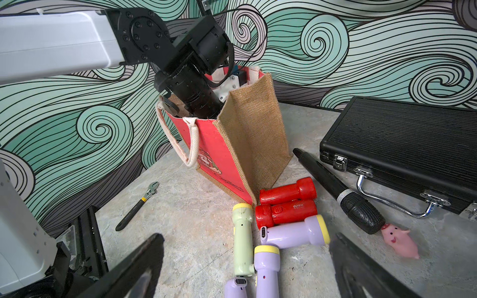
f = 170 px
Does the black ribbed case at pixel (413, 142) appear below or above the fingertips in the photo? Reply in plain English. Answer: In the photo, the black ribbed case at pixel (413, 142) is above the fingertips.
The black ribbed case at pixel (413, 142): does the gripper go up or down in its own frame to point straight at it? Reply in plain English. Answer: For pointing at the black ribbed case at pixel (413, 142), the required vertical shift in the gripper frame is down.
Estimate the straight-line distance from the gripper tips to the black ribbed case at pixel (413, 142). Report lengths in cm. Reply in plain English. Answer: From the fingertips, the distance to the black ribbed case at pixel (413, 142) comes to 40.8 cm.
